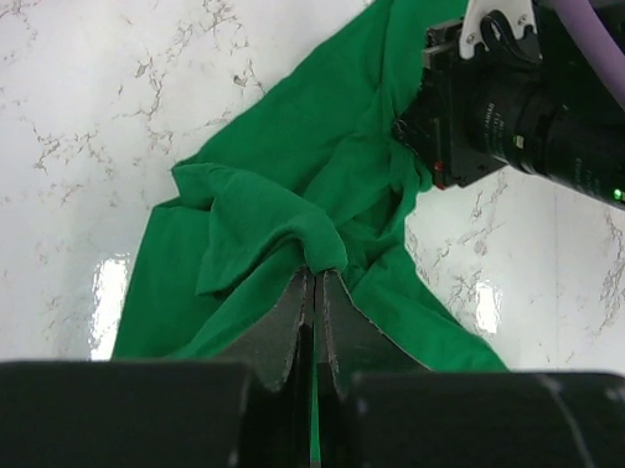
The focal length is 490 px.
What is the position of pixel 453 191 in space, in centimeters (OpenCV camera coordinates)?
(12.0, -3.7, 41.3)

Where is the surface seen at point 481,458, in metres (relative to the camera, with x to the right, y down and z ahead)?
(0.011, 0.014, 0.030)

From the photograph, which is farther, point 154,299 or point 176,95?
point 176,95

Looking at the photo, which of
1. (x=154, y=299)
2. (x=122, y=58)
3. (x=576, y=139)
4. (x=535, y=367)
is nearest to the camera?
(x=576, y=139)

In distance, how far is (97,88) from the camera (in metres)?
0.348

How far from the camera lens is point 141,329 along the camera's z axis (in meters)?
0.319

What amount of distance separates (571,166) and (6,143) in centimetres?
34.9

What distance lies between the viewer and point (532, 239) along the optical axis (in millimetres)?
429

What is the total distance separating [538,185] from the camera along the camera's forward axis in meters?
0.436

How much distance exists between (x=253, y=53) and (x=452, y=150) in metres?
0.184

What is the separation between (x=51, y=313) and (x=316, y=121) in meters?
0.231

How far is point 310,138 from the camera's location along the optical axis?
36.9 centimetres

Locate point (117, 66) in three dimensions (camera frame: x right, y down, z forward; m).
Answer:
(-0.144, -0.124, 0.353)

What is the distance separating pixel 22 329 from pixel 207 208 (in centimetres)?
14.4

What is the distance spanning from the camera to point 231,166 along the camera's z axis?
35.6 centimetres

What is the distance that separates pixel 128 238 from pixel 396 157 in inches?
8.06

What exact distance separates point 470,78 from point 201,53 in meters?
0.208

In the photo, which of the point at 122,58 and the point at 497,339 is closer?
the point at 122,58

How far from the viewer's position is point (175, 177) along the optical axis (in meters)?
0.345

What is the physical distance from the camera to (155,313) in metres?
0.319

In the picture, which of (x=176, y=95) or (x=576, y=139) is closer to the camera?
(x=576, y=139)

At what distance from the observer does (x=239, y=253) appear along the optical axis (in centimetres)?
29.0

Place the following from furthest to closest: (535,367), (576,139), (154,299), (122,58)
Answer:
(535,367) > (122,58) > (154,299) > (576,139)
